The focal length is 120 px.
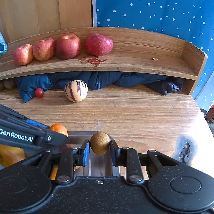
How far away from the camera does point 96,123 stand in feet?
0.761

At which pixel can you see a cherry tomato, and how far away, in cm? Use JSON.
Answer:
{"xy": [39, 92], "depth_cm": 27.1}

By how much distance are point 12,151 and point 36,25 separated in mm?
352

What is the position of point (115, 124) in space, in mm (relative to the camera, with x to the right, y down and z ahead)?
(16, 33, 231)

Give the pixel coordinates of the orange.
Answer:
[59,129]

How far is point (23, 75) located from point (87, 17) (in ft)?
0.747

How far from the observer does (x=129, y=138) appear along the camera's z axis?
0.210 metres

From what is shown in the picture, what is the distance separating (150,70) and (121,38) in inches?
4.96

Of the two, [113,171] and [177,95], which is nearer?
[113,171]

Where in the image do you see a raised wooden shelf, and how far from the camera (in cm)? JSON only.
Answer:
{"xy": [131, 62], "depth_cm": 27.2}

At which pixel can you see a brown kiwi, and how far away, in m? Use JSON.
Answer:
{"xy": [99, 142], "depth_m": 0.133}

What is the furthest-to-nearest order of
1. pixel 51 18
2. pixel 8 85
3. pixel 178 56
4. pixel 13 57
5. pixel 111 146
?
pixel 178 56 → pixel 8 85 → pixel 51 18 → pixel 13 57 → pixel 111 146

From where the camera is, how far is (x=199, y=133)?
0.707 ft

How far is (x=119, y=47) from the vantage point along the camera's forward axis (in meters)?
0.316

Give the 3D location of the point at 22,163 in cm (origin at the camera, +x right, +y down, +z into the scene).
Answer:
(-5.5, 3.6, 6.0)

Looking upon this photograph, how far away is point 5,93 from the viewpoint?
29.0 centimetres

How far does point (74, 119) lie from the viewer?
9.33 inches

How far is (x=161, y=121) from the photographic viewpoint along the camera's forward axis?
23.9cm

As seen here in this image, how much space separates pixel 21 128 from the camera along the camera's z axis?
7.2cm

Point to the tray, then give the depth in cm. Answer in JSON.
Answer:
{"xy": [78, 134], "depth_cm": 19.9}

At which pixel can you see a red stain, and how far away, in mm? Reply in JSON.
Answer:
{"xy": [92, 60], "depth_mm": 275}

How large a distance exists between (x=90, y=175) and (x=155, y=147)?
0.121 meters
